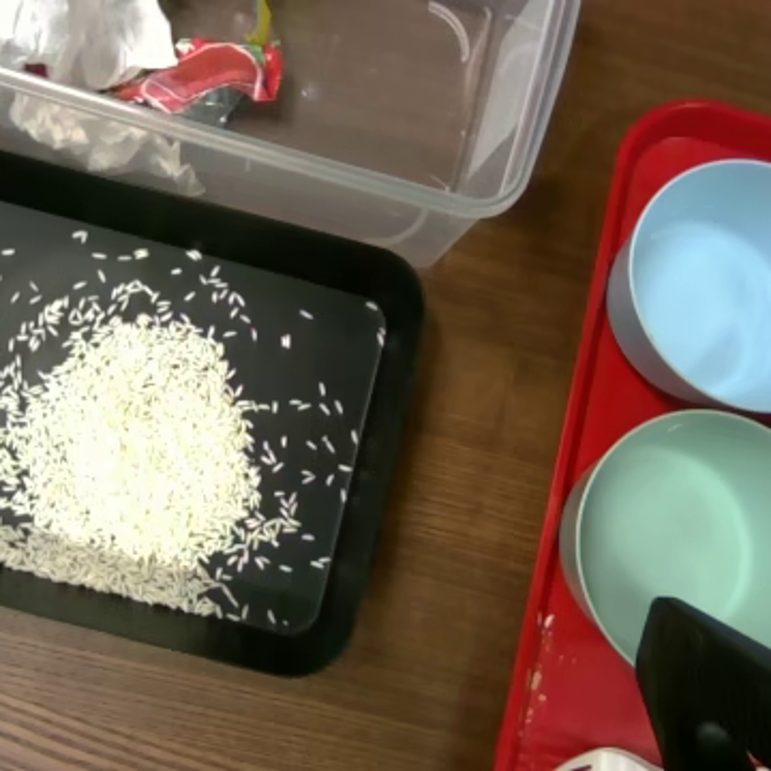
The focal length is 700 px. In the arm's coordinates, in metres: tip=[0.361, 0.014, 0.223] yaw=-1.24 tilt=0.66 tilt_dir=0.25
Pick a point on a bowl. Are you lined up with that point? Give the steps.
Bowl: at (744, 279)
Going straight down, the gripper lands at: (275, 559)
Gap right in the image: about 0.243 m
Gap up in the image: about 0.143 m
Image right, in the arm's axes = (cos(yaw), sin(yaw)) = (cos(-1.24), sin(-1.24)) = (0.325, -0.946)
Image up, in the arm's axes = (-sin(yaw), cos(yaw)) = (0.946, 0.325)
Move = gap right * image right + gap up * image up = 0.243 * (0.325, -0.946) + 0.143 * (0.946, 0.325) = (0.214, -0.183) m
Target = tip + move = (0.361, 0.014) + (0.214, -0.183) = (0.575, -0.169) m
Distance to move = sqrt(0.214^2 + (-0.183)^2) = 0.282 m
Lined up (within 0.02 m)? 0.282 >= 0.02, so no
